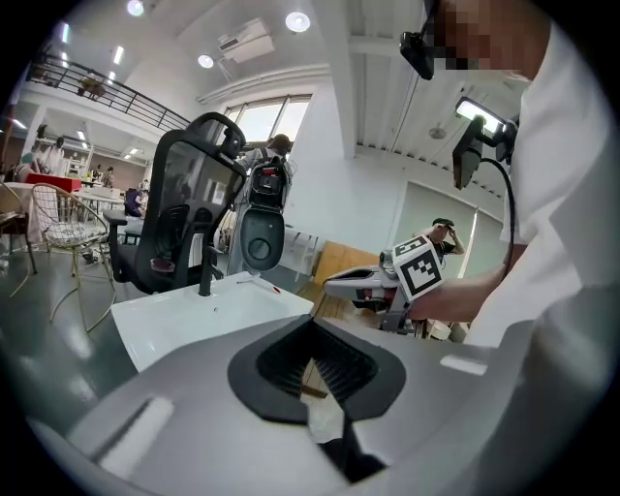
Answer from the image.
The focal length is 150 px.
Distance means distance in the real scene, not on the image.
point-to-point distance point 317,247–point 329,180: 1.31 m.
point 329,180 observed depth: 2.64 m.
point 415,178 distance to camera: 2.24 m.
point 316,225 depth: 2.73 m.
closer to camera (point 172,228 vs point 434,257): Point 434,257.
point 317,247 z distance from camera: 2.71 m.
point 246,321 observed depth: 0.43 m.
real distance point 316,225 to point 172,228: 2.37 m.
